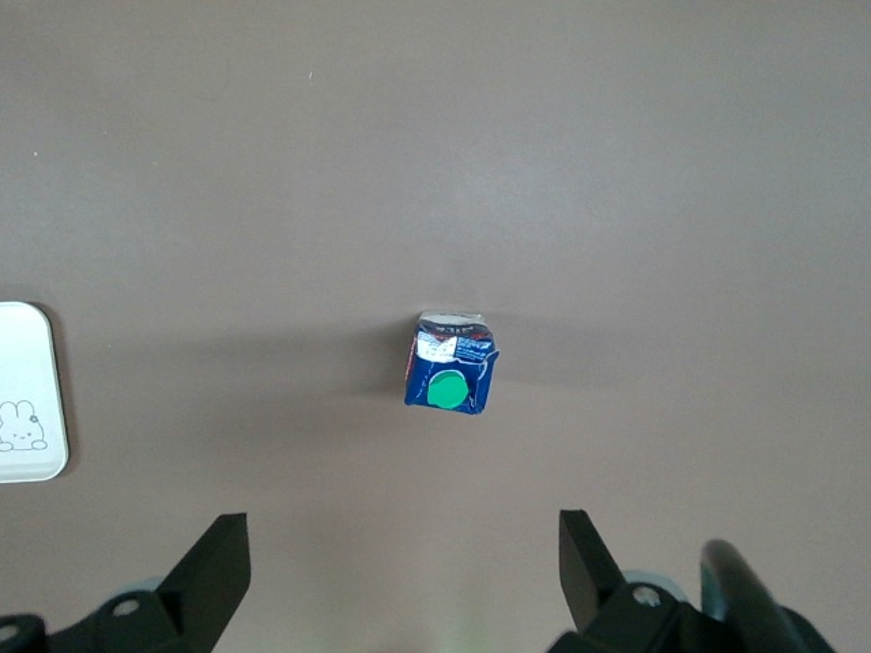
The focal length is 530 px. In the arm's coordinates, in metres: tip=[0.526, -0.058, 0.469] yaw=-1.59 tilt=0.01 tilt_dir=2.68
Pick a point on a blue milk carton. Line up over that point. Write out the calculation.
Blue milk carton: at (455, 353)
Spot straight below the gripper: (424, 359)
Offset right in the image ≈ 0.026 m
Offset up in the image ≈ 0.005 m
Image right, in the arm's axes = (cos(yaw), sin(yaw)) = (cos(-1.59), sin(-1.59)) = (-0.019, -1.000)
Image up, in the arm's axes = (-sin(yaw), cos(yaw)) = (1.000, -0.019)
Move = offset right × image right + offset up × image up = 0.026 × (-0.019, -1.000) + 0.005 × (1.000, -0.019) = (0.005, -0.026) m
Target = tip + move = (0.526, -0.058) + (0.005, -0.026) = (0.531, -0.084) m
Distance to move = √(0.005² + (-0.026)²) = 0.026 m
Lined up to begin with (within 0.02 m)? 0.026 ≥ 0.02, so no
